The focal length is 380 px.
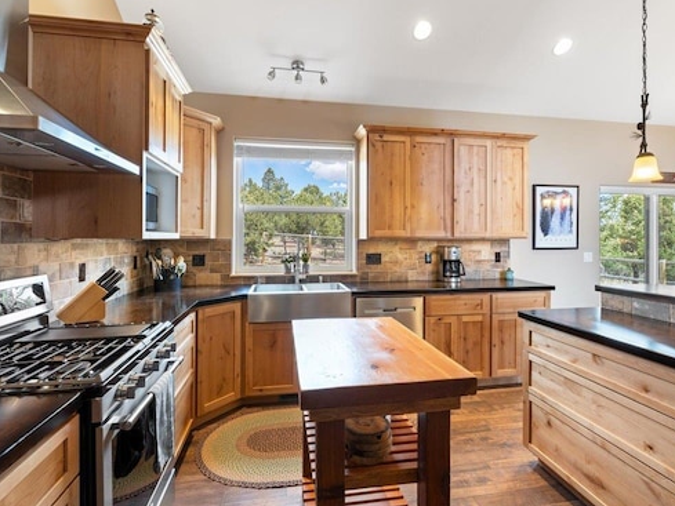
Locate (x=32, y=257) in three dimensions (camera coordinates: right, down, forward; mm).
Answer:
(-1511, 15, 1901)

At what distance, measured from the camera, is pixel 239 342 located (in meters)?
3.06

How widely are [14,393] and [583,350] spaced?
2303 millimetres

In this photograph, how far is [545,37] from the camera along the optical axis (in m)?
3.35

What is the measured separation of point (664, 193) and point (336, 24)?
4.57 m

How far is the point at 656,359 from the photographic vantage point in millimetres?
1538

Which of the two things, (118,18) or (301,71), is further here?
(301,71)

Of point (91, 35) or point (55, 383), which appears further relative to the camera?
point (91, 35)

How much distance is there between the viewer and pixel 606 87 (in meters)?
3.97

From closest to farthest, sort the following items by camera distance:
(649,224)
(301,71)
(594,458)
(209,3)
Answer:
(594,458) → (209,3) → (301,71) → (649,224)

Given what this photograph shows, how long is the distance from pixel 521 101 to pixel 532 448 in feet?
11.3

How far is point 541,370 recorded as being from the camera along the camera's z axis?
7.27 feet

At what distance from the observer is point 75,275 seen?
2.26m

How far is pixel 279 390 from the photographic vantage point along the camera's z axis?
10.3 ft

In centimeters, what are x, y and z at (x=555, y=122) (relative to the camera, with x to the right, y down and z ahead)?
(252, -152, 431)

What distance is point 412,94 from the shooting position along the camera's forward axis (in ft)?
12.6

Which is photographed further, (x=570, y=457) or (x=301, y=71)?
(x=301, y=71)

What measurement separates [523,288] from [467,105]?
2034 mm

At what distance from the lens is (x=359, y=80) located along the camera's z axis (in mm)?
3628

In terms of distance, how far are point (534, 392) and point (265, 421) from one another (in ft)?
6.15

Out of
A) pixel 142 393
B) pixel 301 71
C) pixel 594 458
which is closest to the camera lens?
pixel 142 393

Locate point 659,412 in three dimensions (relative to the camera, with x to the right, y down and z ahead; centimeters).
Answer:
(131, 65, 155)

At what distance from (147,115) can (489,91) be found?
11.0ft
